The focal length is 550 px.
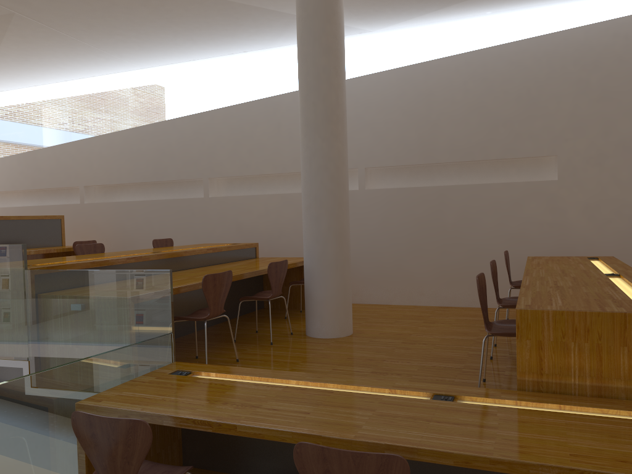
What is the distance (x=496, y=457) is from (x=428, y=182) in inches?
193

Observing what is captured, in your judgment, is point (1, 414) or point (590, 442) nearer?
point (590, 442)

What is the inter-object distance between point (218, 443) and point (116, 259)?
1.88 m

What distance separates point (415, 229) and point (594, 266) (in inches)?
91.3

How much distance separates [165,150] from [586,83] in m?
5.29

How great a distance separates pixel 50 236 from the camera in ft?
23.6

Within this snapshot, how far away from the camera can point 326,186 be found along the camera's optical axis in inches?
187

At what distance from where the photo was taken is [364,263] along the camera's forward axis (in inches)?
260

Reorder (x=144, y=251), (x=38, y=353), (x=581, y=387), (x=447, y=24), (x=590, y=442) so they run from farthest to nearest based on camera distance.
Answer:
(x=447, y=24)
(x=144, y=251)
(x=38, y=353)
(x=581, y=387)
(x=590, y=442)

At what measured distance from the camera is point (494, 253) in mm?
6048

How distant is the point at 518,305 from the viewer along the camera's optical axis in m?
2.61

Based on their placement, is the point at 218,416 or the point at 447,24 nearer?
the point at 218,416

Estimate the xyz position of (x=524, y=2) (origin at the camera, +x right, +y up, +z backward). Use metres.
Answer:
(2.17, 2.44, -5.69)

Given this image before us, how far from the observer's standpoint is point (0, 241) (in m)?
6.52

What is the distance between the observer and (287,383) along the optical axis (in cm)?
280

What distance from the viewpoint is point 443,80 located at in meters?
6.17

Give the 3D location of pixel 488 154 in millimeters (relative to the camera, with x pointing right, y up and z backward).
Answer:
(1899, 907, -6026)

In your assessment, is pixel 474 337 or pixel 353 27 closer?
pixel 474 337

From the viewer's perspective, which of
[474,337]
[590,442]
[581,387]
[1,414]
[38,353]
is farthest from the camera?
[474,337]

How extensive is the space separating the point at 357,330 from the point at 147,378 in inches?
99.6

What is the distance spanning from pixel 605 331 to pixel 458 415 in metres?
0.77

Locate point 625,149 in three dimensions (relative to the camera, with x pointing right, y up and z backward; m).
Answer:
(3.12, 0.89, -5.53)

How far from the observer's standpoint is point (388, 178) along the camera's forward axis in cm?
668
